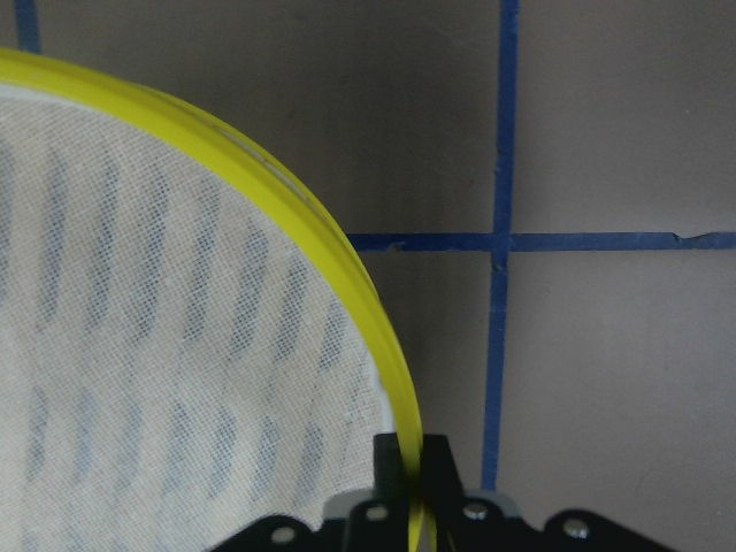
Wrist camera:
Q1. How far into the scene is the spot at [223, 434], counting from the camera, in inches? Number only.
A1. 6.8

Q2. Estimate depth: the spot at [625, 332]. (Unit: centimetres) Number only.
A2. 30.5

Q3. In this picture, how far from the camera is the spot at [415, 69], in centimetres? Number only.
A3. 27.7

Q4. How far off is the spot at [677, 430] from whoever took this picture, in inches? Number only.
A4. 12.4

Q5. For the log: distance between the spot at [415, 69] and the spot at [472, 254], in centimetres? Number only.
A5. 10.3

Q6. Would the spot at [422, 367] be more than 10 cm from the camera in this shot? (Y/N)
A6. Y

